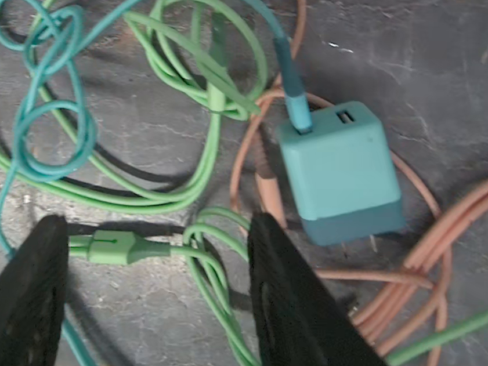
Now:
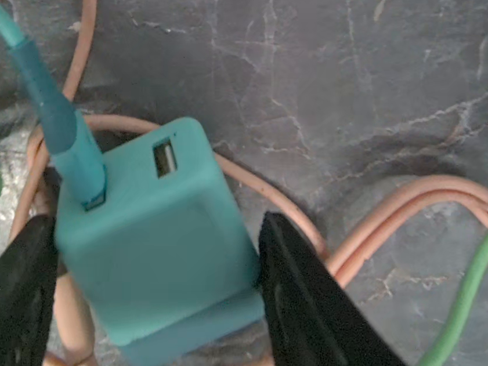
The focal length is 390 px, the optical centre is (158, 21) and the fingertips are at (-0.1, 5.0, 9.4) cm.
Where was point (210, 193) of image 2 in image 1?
[375, 130]
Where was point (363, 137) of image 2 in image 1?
[473, 141]
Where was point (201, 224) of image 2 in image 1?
[368, 147]
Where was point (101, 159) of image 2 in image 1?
[309, 111]
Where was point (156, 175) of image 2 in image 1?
[342, 123]
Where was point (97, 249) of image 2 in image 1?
[304, 156]
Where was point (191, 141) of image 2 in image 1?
[361, 111]
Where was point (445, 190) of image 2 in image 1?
out of view
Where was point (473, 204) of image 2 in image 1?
out of view
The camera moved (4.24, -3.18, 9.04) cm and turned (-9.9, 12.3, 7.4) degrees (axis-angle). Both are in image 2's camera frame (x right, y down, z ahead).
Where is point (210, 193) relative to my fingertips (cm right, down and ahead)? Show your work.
In image 1: (375, 130)
Lens distortion: small
With the camera's turn undone = (375, 130) rotated by (9.9, -12.3, -7.4) degrees = (278, 33)
Shift in y = 33 - 193 = -160 px
Pixels from centre = 33 - 21 = 12 px
Depth = (focal length * move down - pixels from centre * move ahead) / shift = (390 * (-3.18) - 12 * 9.04) / (-160) = (-1240.2 - 108.48) / (-160) = -1348.68 / (-160) = 8.4 cm
Right of the camera ≈ 1.1 cm
Down from the camera ≈ 3.5 cm
Offset = (right, down, depth) - fingertips = (1.1, 3.5, 8.4) - (-0.1, 5.0, 9.4) = (1.2, -1.5, -1.0) cm
Between the fingers? no
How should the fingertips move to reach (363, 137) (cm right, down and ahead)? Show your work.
In image 1: (473, 141)
Lens distortion: small
With the camera's turn undone = (473, 141) rotated by (9.9, -12.3, -7.4) degrees = (354, 30)
Shift in y = 30 - 137 = -107 px
Pixels from centre = 30 - 21 = 9 px
Depth = (focal length * move down - pixels from centre * move ahead) / shift = (390 * (-3.18) - 9 * 9.04) / (-107) = (-1240.2 - 81.36) / (-107) = -1321.56 / (-107) = 12.4 cm
Right of the camera ≈ 6.6 cm
Down from the camera ≈ 3.4 cm
Offset = (right, down, depth) - fingertips = (6.6, 3.4, 12.4) - (-0.1, 5.0, 9.4) = (6.7, -1.6, 3.0) cm
Between the fingers? no
